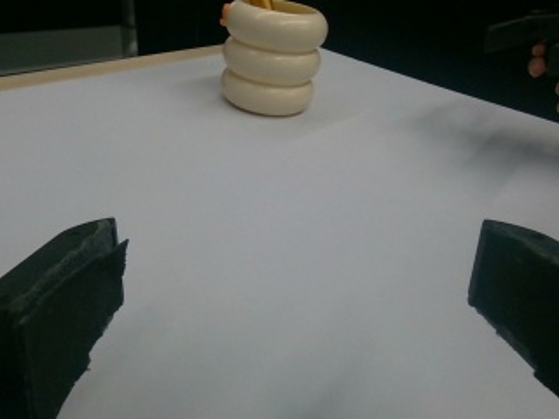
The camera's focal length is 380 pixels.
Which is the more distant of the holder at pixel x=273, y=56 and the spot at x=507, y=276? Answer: The holder at pixel x=273, y=56
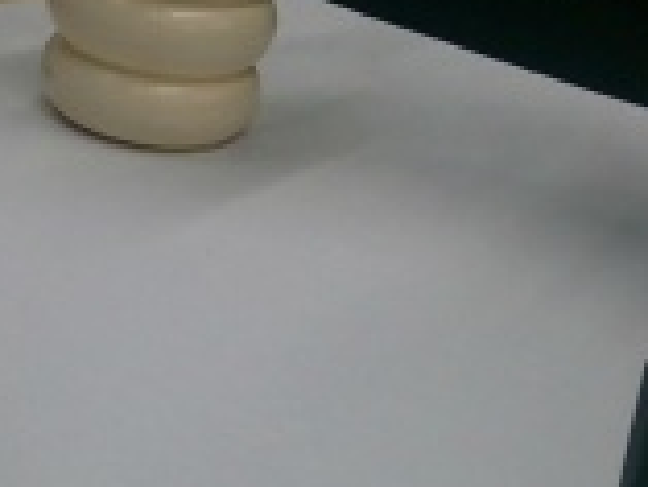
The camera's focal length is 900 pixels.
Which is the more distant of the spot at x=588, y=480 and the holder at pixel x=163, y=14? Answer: The holder at pixel x=163, y=14
